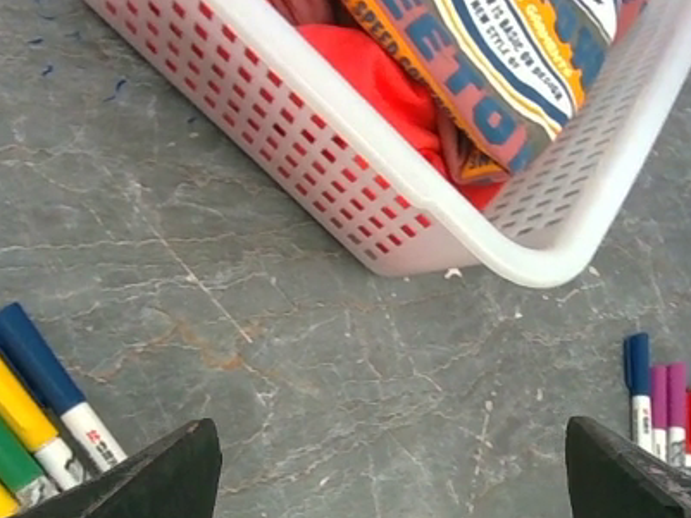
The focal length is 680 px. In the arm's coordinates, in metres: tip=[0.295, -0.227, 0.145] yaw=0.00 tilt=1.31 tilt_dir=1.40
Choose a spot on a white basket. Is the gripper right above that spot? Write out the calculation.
White basket: pixel (409, 226)
Spot straight below the gripper: (210, 510)
Error right in the image ~ 0.047 m
Error up in the image ~ 0.102 m
Image right, in the arm's axes = (cos(yaw), sin(yaw)) = (cos(0.00), sin(0.00)) = (1.000, 0.000)
Image up, in the arm's axes = (-sin(yaw), cos(yaw)) = (0.000, 1.000)
Move = error right * image right + error up * image up = 0.047 * (1.000, 0.000) + 0.102 * (0.000, 1.000) = (0.047, 0.102) m
New position = tip + move = (0.295, -0.227) + (0.047, 0.102) = (0.342, -0.125) m
Length of the move = sqrt(0.047**2 + 0.102**2) = 0.112 m
Lined up (within 0.02 m)? 0.112 >= 0.02, so no
